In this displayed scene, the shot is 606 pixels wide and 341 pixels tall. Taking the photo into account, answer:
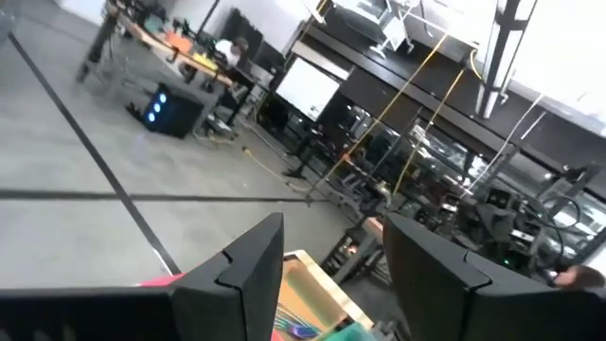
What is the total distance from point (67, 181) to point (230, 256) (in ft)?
7.60

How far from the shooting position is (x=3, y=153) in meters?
1.75

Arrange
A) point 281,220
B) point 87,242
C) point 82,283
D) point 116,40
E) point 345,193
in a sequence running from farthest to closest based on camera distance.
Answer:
point 345,193 → point 116,40 → point 87,242 → point 82,283 → point 281,220

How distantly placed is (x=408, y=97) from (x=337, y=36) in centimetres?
163.4

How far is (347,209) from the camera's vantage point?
17.328 ft

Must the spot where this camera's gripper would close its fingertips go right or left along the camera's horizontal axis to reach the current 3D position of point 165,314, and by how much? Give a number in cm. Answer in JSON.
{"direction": "left", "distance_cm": 2.7}

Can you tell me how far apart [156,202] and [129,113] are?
1.56 metres

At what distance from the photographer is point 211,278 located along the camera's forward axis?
0.06 meters

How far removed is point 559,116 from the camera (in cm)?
424.0

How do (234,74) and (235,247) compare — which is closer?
(235,247)

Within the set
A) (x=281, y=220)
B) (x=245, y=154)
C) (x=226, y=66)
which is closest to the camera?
(x=281, y=220)

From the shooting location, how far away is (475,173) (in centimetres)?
444.6

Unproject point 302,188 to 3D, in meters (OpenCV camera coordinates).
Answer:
(-0.057, 0.241, 4.788)

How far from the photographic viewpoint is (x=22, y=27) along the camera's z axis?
338.6cm

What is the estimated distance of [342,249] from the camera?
2.77 metres

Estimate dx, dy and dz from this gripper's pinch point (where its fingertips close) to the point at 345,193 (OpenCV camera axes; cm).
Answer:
(65.7, 32.7, 515.1)

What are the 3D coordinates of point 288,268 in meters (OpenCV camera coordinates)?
(-0.048, 0.257, 0.828)

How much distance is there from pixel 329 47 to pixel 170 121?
124.69 inches

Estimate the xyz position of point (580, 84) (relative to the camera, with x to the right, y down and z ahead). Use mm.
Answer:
(3146, -1015, 3475)

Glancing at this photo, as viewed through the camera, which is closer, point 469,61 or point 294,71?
point 469,61

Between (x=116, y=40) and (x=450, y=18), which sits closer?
(x=116, y=40)

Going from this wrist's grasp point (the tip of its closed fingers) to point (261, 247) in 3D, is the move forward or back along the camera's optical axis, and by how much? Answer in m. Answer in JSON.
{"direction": "back", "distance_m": 0.032}

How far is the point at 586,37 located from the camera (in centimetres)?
283.9

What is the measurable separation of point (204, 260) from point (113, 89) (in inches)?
81.78

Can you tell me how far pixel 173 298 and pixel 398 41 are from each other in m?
5.58

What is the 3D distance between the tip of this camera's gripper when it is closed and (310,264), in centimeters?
81.2

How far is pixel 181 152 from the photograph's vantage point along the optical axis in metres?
3.24
